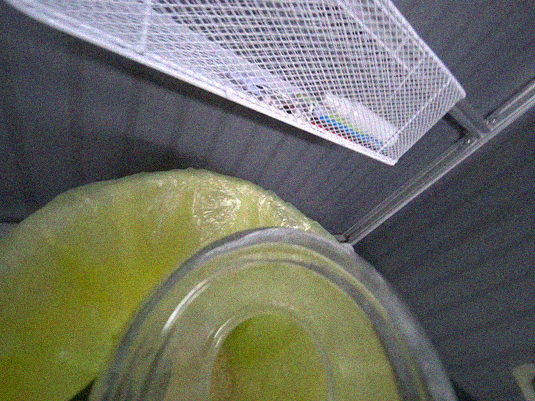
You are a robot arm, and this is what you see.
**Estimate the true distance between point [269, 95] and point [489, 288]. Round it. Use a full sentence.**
As the crow flies, point [269, 95] to point [489, 288] is 0.66 m.

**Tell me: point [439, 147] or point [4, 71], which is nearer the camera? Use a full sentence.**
Between point [439, 147] and point [4, 71], the one that comes first in depth is point [4, 71].

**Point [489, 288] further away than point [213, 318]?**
Yes.

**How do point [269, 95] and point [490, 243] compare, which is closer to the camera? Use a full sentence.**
Between point [269, 95] and point [490, 243], the one more in the foreground is point [269, 95].

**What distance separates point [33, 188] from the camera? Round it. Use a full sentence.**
As far as I can tell, point [33, 188] is 0.33 m from the camera.

